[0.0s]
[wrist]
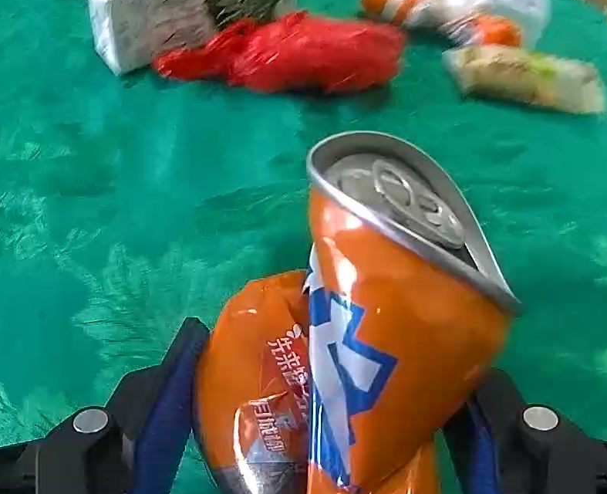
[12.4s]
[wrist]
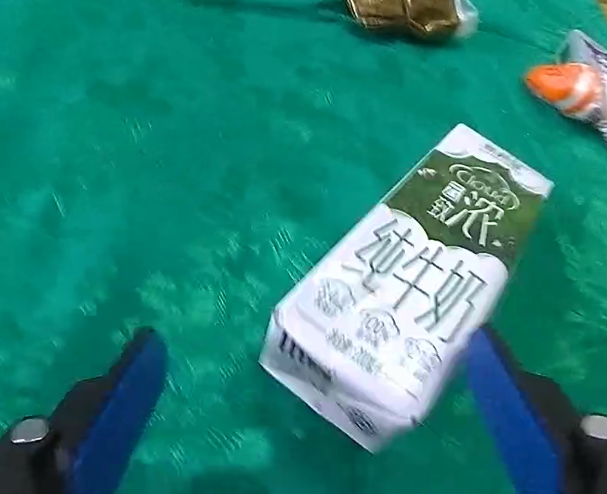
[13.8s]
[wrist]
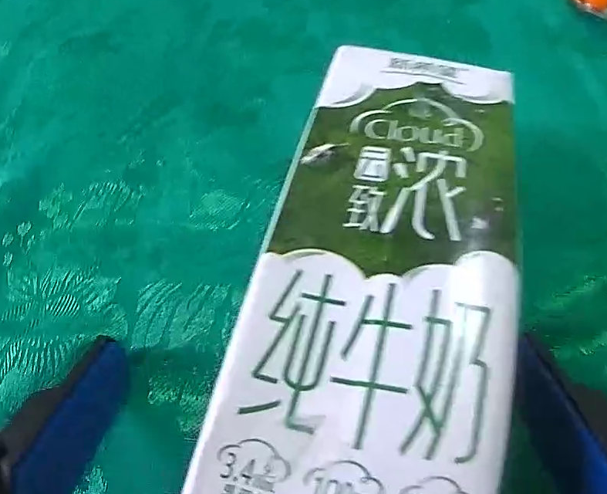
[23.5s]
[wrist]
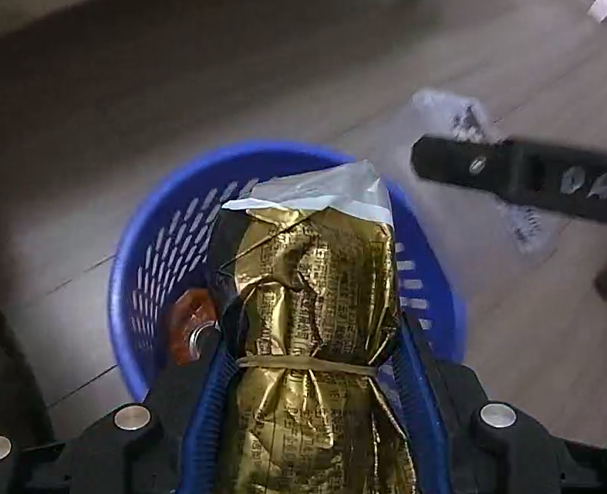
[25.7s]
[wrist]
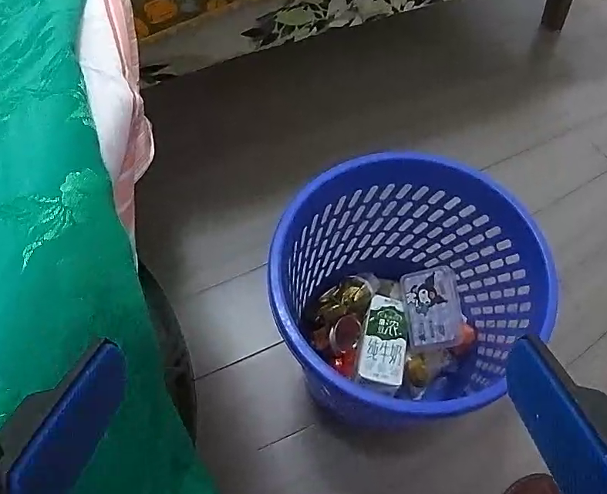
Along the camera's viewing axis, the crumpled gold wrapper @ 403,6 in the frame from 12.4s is 25.2 cm out.
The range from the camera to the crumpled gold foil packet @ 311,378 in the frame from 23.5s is 10.4 cm.
